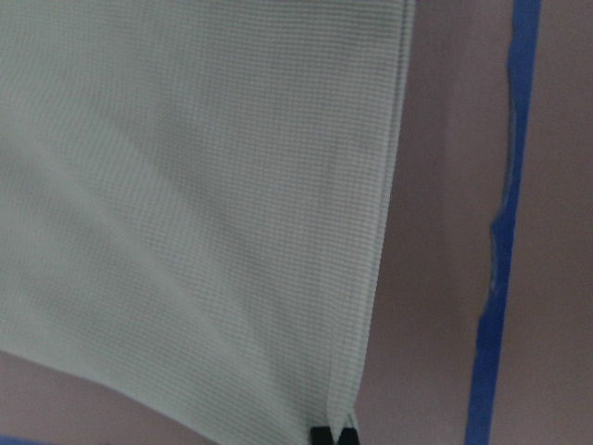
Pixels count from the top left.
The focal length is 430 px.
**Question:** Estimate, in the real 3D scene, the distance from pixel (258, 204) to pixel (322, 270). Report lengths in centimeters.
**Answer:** ~3.7 centimetres

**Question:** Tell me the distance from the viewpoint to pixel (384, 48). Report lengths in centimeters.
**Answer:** ~16.2 centimetres

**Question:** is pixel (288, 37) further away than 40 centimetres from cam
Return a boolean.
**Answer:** False

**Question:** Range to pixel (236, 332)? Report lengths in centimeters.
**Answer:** ~16.9 centimetres

